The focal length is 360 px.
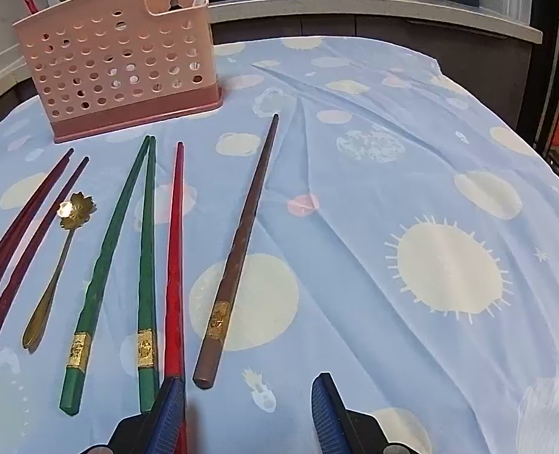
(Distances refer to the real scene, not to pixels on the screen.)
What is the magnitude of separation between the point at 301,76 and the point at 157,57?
0.165 meters

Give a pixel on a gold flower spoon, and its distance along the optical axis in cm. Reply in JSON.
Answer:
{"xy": [59, 265], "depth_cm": 18.9}

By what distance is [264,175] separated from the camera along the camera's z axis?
0.781ft

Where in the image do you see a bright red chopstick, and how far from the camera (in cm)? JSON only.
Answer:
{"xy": [177, 278], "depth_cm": 17.3}

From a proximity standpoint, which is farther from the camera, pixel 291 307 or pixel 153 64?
pixel 153 64

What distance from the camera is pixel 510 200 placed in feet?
0.711

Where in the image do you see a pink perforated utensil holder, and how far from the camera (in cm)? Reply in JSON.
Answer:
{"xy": [123, 58], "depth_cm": 28.9}

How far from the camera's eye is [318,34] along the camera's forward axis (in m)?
0.729

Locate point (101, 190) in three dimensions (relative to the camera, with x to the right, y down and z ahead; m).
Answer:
(-0.129, -0.031, 0.245)

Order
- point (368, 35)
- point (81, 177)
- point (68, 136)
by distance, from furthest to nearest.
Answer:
point (368, 35) → point (68, 136) → point (81, 177)

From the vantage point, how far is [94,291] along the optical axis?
0.168 m

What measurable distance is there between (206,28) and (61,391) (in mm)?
307

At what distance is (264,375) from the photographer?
5.29 inches

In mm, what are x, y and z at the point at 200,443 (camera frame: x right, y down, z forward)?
(-28, 78, 113)

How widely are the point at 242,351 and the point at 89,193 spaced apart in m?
0.179

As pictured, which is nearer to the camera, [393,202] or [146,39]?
[393,202]

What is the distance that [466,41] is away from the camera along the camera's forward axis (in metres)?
0.729

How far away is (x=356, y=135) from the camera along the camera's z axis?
0.907ft

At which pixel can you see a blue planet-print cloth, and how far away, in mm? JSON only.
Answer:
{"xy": [422, 195], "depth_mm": 218}

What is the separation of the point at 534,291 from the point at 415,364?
88mm

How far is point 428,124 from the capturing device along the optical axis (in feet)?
0.972
